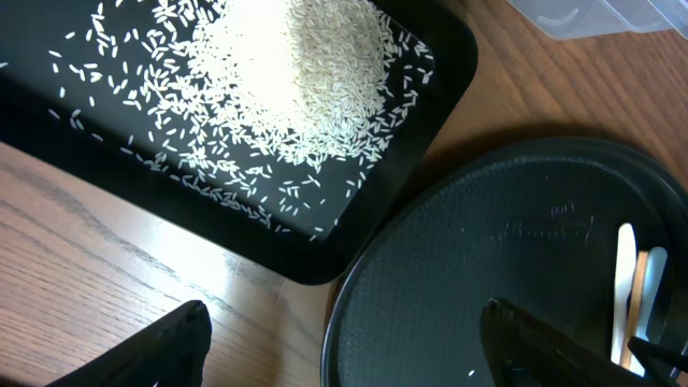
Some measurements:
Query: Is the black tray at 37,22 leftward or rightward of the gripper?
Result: Left.
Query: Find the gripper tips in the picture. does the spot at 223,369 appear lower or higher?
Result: Lower.
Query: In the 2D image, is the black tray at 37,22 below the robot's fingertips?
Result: No.
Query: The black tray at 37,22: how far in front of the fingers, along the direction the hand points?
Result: About 14.9 centimetres.
